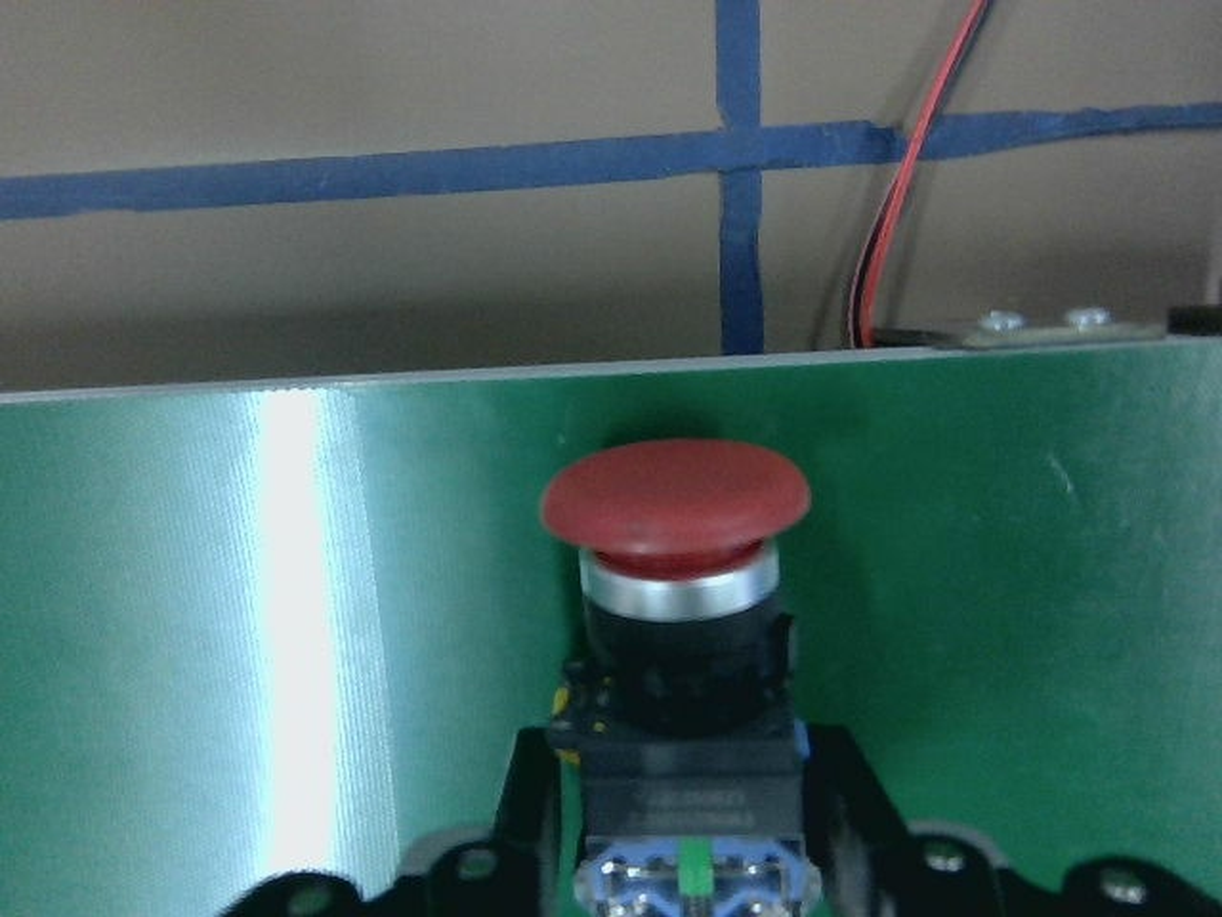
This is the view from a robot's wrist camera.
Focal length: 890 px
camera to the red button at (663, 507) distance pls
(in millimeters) Around 127 mm.
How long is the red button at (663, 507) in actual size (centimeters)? It measures roughly 4.0 cm.
